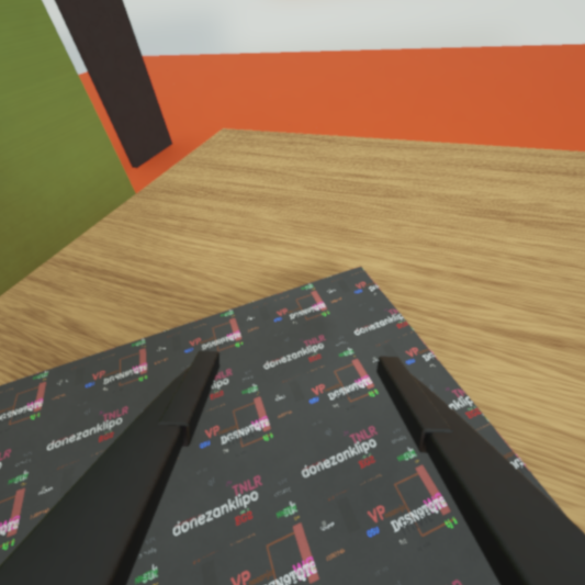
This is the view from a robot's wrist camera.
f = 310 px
**depth of the point at [327, 200]
Tell me briefly.**
30.1 centimeters, roughly.

**Guess how far the point at [439, 272] is from the lens. Tell me briefly.**
22.5 centimeters, roughly.

**What depth does the camera see the box at pixel [259, 456] at? Tell me briefly.**
13.1 centimeters or so.

**The point at [66, 182] is how far from the camera? Tell me briefly.**
51.8 centimeters or so.

